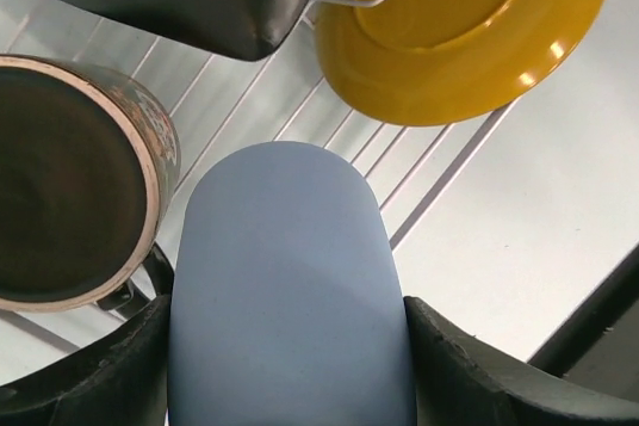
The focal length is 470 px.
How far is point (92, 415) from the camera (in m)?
0.086
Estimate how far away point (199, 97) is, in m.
0.300
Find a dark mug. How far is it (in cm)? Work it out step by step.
Location: (26, 189)
Opposite edges: (46, 59), (46, 312)
Size in the image = 312 − 59 = 253 px
Physical size ≈ 10.1 cm
Depth = focal length × physical size ÷ size in the image = 470 × 10.1 ÷ 253 = 18.8 cm
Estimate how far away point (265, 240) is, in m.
0.123
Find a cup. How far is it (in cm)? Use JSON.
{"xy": [277, 236], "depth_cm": 12.3}
